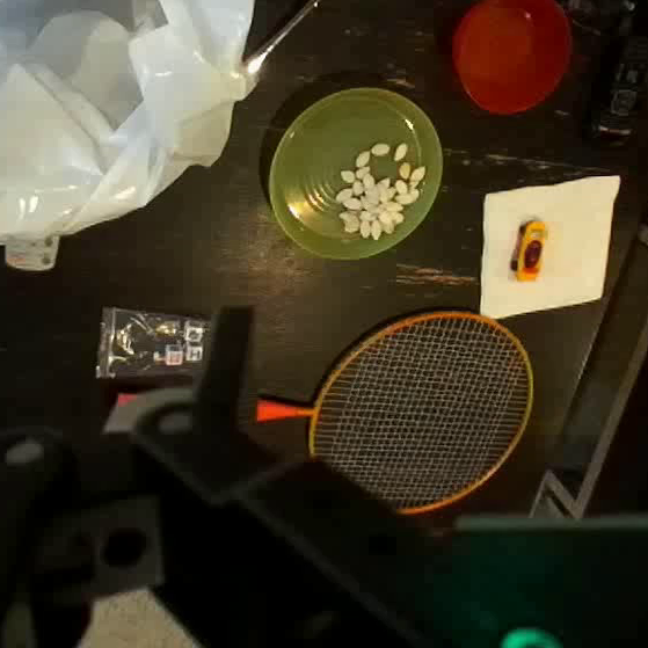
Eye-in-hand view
Input: The green bowl at (361, 118) is how far from the toy car at (531, 234), in centimeters?
Output: Straight line: 26.1 centimetres.
Input: The green bowl at (361, 118) — how wide is it in reality, in centimeters?
Output: Something like 18.8 centimetres.
